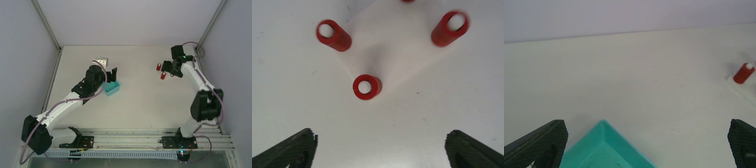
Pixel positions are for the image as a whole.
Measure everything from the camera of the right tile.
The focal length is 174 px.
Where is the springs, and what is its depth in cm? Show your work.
Location: (743, 73)
Edges: (736, 83), (748, 67)
Size in pixels = √((748 - 736)² + (83 - 67)²) = 20 px
Actual size ≈ 5.1 cm
Distance = focal length × actual size / size in pixels = 174 × 5.1 / 20 = 44.4 cm
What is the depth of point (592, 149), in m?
0.299
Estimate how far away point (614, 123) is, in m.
0.351
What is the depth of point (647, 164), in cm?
25.4
